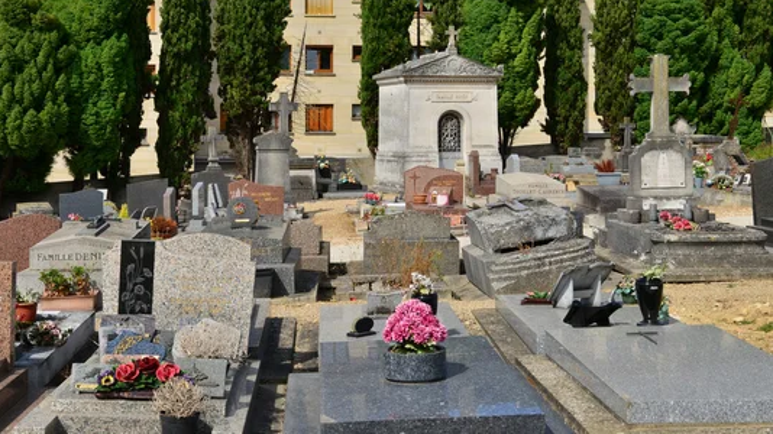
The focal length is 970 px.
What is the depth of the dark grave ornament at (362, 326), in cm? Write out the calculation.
Opposite edges: (346, 333), (374, 333)
Actual size: about 24.0 cm
Size in the image = 374 - 346 = 28 px
Depth = focal length * actual size / size in the image = 970 * 24.0 / 28 = 831.4 cm
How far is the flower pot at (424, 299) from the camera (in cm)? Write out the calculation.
Opposite edges: (411, 294), (437, 312)
Actual size: about 30.6 cm
Size in the image = sqrt((437 - 411)^2 + (312 - 294)^2) = 32 px
Depth = focal length * actual size / size in the image = 970 * 30.6 / 32 = 927.6 cm
